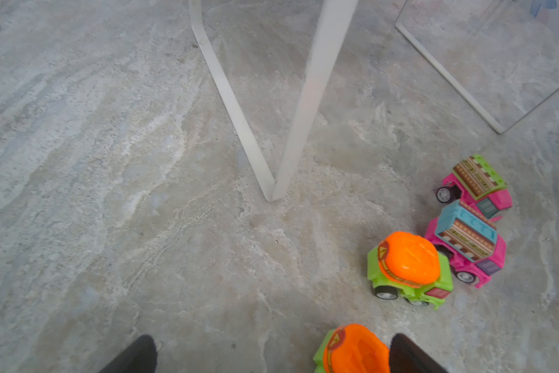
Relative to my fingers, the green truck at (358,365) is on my right.
